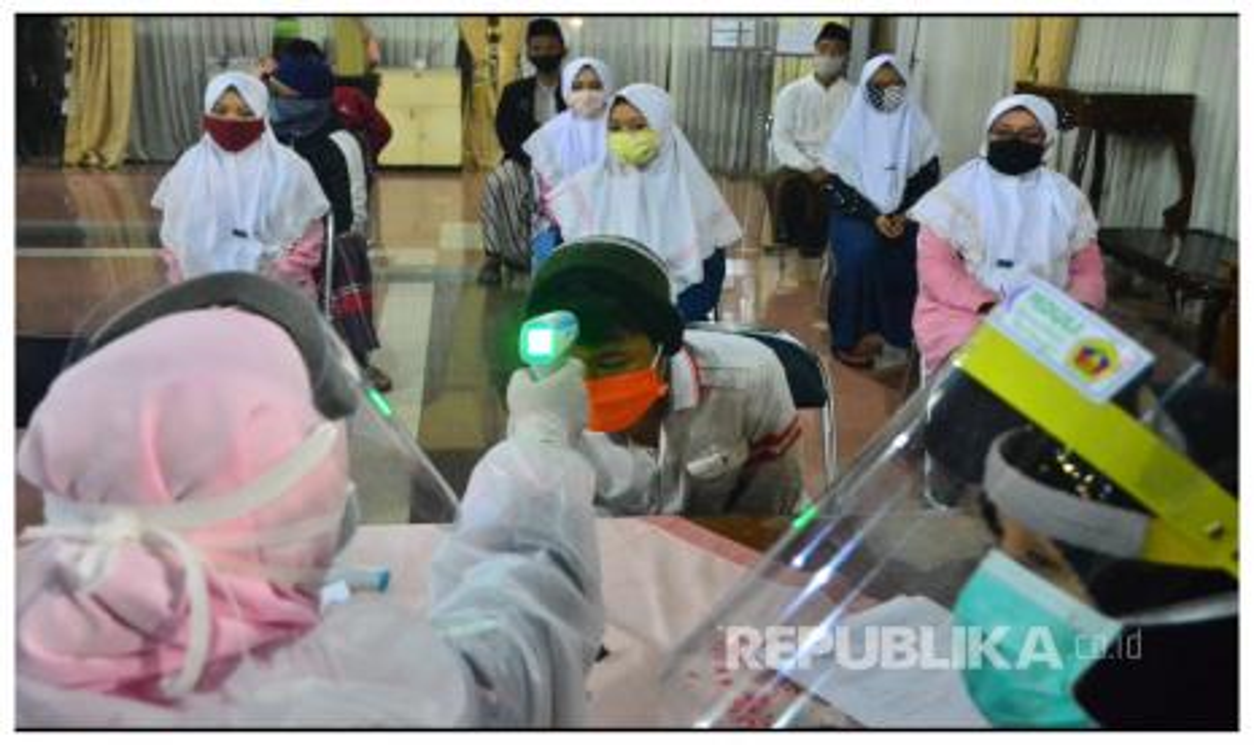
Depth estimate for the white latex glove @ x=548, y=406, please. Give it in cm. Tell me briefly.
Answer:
Roughly 137.9 centimetres from the viewpoint.
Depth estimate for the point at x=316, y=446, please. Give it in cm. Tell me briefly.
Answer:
Roughly 91.9 centimetres from the viewpoint.
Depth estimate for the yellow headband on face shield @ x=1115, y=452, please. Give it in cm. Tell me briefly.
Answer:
Roughly 84.8 centimetres from the viewpoint.
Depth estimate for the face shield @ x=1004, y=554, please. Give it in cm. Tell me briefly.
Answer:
Roughly 90.8 centimetres from the viewpoint.
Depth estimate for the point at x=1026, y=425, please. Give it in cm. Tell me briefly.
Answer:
Roughly 88.6 centimetres from the viewpoint.
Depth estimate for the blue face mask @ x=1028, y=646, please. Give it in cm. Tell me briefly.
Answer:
Roughly 91.1 centimetres from the viewpoint.
